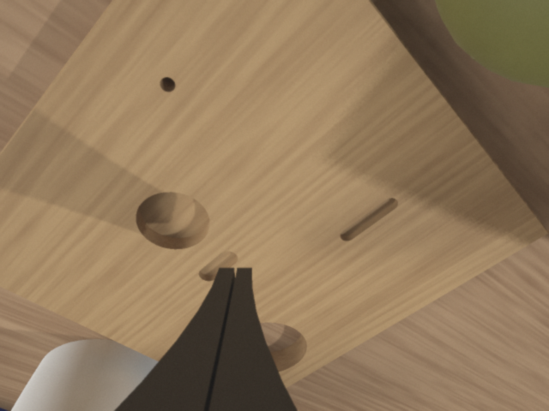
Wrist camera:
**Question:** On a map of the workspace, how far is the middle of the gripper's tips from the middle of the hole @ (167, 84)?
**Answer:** Roughly 6.3 cm.

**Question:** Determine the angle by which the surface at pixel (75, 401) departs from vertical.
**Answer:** Roughly 5 degrees.

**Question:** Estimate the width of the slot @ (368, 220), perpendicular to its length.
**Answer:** Roughly 0.6 cm.

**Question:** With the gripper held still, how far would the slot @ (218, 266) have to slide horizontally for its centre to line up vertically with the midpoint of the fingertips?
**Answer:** Roughly 1.7 cm.

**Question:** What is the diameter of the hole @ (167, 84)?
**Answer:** Roughly 0.5 cm.

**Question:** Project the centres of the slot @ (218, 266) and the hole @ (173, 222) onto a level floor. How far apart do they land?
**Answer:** Roughly 2.8 cm.

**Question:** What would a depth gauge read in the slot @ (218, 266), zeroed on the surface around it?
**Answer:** Roughly 0.3 cm.

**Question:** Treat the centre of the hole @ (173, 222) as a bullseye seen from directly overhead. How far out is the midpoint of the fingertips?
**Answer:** Roughly 2.5 cm.

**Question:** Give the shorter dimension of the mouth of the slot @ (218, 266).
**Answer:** Roughly 0.8 cm.

